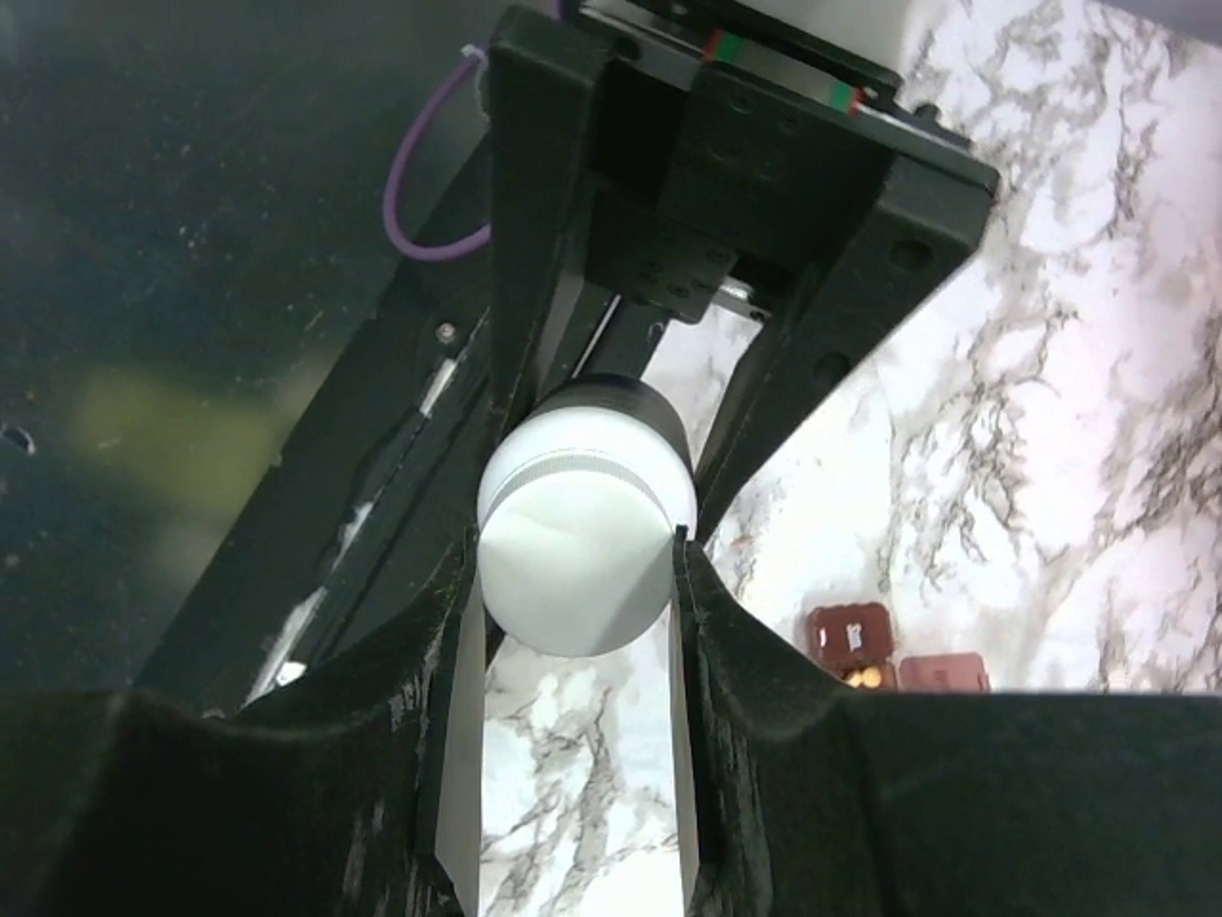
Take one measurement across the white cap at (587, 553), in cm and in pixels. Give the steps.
Real span: about 5.0 cm
Edge pixels: (587, 405), (587, 656)
Apparent span = 656 - 405 = 251 px
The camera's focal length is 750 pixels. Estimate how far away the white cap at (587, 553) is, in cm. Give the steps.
Distance from the camera = focal length * real span / apparent span = 750 * 5.0 / 251 = 14.9 cm
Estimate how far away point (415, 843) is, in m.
0.079
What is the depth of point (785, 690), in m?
0.077
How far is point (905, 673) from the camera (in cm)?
37.3
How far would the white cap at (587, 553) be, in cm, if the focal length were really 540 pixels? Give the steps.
Distance from the camera = focal length * real span / apparent span = 540 * 5.0 / 251 = 10.8 cm
